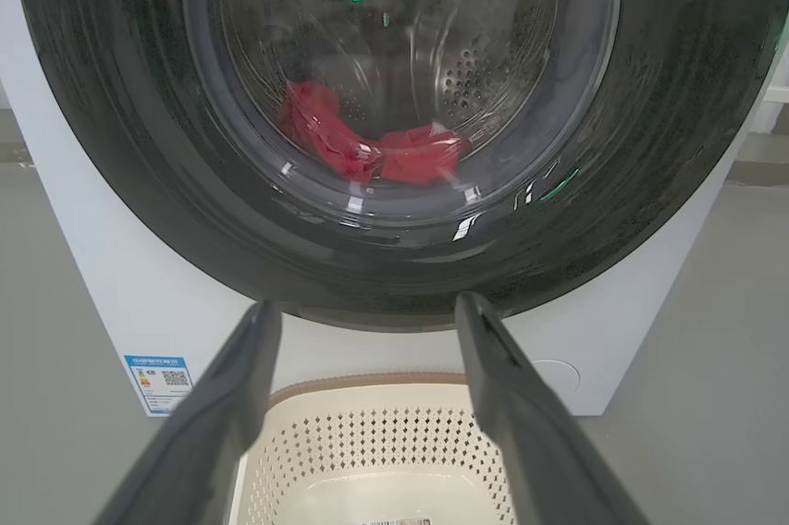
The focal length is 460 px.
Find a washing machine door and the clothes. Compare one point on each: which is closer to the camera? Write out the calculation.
Washing machine door: at (115, 139), depth ≈ 31.8 cm
Clothes: at (382, 156), depth ≈ 44.5 cm
Depths: 31.8 < 44.5
Closer to the camera: washing machine door
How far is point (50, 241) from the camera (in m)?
0.847
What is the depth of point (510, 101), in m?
0.396
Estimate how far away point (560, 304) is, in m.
0.459
